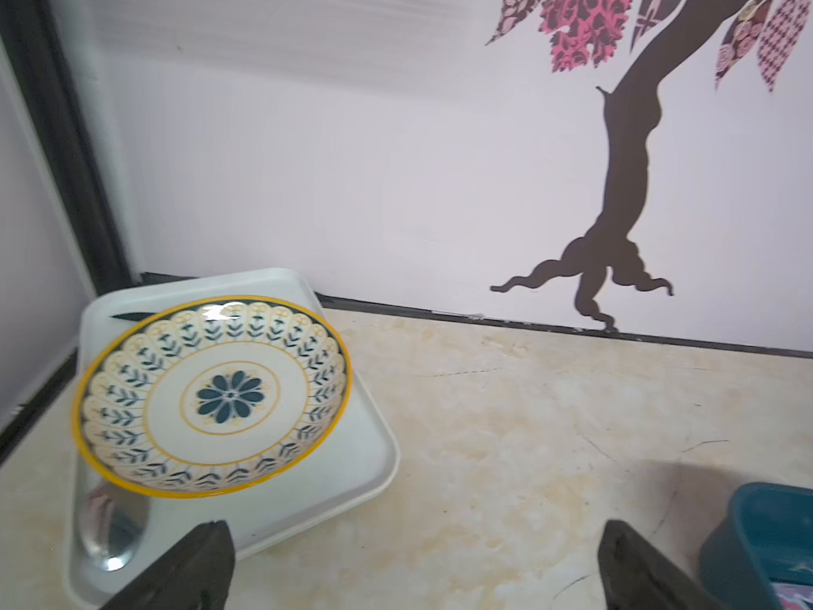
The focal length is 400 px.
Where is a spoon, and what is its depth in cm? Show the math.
Position in the image: (113, 511)
Opposite edges: (77, 514), (140, 539)
Size in pixels = √((140 - 77)² + (539 - 514)²) = 68 px
True size ≈ 4.2 cm
Depth = focal length · true size / size in pixels = 400 · 4.2 / 68 = 24.7 cm
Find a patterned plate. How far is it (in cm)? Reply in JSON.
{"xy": [215, 393], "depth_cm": 33.7}
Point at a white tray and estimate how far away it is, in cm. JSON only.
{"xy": [349, 470], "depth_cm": 31.0}
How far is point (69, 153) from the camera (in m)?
0.38
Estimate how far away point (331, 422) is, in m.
0.30
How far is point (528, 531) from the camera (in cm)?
29.8
